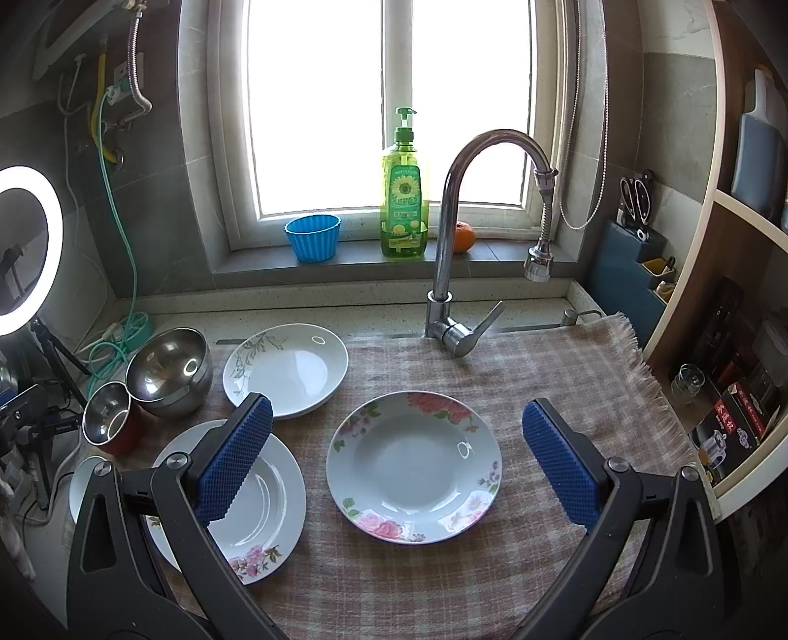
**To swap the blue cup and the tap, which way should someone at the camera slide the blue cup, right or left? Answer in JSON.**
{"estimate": "right"}

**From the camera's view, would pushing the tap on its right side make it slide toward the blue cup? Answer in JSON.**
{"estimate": "yes"}

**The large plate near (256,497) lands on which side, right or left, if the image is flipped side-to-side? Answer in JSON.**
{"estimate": "right"}

